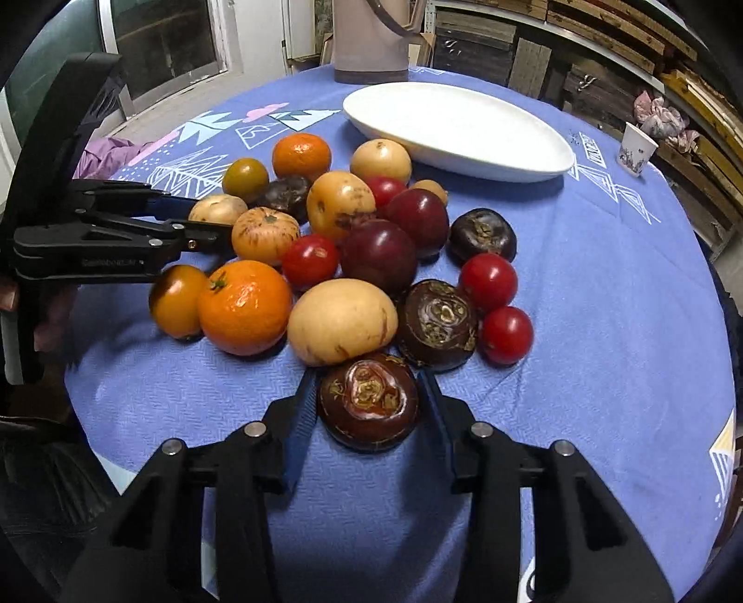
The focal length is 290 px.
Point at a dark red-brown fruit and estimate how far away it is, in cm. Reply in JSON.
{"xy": [416, 210], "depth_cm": 14.7}
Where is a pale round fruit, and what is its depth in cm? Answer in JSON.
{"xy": [377, 157], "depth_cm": 18.2}
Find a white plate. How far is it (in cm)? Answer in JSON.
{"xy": [452, 128], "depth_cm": 27.6}
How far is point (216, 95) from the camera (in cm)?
94.8
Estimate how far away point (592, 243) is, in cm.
18.2
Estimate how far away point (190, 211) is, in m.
0.171
